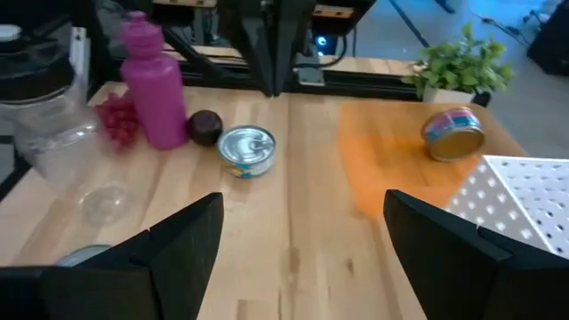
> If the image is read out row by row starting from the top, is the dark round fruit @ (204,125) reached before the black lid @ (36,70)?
no
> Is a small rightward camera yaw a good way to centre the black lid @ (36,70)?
no
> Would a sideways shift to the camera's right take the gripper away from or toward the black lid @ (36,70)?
away from
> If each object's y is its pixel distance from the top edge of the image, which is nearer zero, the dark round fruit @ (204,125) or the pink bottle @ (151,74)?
the pink bottle
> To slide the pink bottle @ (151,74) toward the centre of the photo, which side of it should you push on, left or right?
left
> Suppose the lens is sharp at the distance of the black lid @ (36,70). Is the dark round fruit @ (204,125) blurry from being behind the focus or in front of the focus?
behind the focus
